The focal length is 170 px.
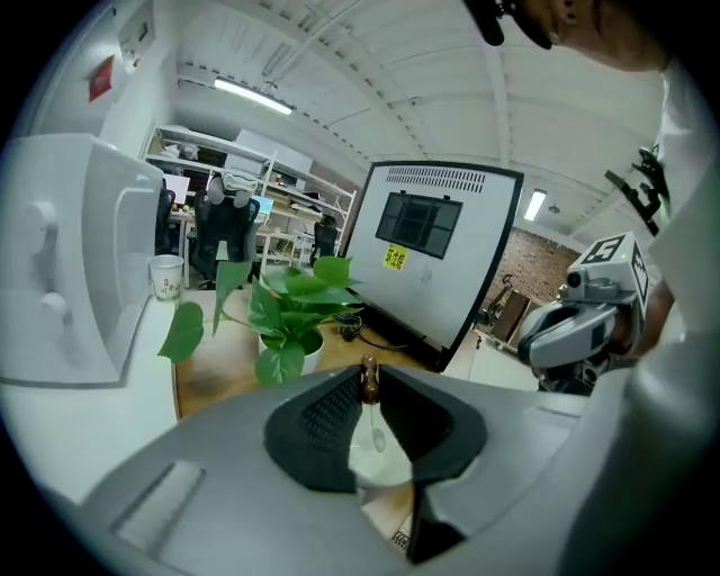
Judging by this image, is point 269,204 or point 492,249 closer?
point 492,249

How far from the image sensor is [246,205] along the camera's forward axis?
3.646 ft

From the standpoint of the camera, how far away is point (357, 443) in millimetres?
183

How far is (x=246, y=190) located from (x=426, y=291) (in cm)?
138.5

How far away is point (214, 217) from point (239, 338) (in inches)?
50.67

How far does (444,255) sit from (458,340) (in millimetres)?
187

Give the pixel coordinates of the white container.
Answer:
(388, 462)

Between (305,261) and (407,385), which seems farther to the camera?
(305,261)

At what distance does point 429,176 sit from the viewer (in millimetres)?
364

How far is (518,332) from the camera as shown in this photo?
2691mm

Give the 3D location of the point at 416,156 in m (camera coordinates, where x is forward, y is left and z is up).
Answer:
(2.699, -1.004, 2.470)

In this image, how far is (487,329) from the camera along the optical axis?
314.4 cm

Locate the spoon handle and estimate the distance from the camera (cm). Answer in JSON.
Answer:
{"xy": [368, 379], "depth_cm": 10.3}

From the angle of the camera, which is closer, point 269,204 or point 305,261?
point 269,204

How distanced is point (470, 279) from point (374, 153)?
4.184 m

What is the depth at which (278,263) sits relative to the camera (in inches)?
125.71

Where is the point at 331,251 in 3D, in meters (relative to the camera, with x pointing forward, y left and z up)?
(2.807, 0.550, 0.594)

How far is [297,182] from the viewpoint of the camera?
123.50 inches

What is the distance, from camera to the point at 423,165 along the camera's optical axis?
37.1 centimetres
